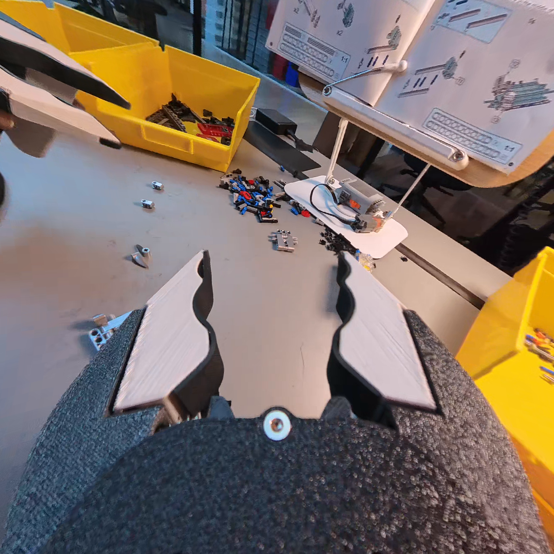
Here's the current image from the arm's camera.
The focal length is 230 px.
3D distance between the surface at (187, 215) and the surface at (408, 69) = 33.4 cm.
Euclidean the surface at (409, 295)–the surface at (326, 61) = 34.0 cm.
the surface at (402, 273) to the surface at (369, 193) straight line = 16.3 cm.
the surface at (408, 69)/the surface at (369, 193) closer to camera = The surface at (408, 69).
